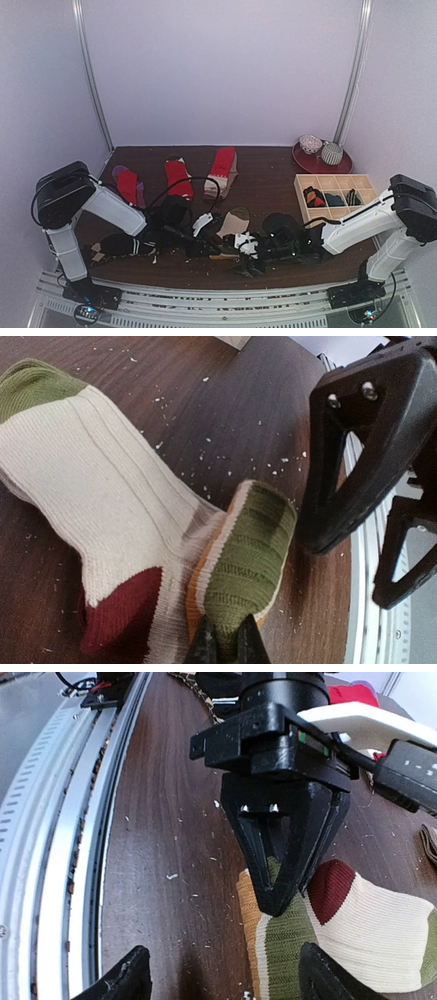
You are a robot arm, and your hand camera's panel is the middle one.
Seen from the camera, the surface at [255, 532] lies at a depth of 10.0 cm.
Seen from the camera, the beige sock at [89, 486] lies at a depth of 9.7 cm.
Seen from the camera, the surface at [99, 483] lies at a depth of 10.1 cm.
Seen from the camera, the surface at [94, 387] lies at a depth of 12.1 cm.
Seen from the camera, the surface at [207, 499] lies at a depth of 13.8 cm.
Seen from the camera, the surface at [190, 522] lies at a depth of 12.1 cm.
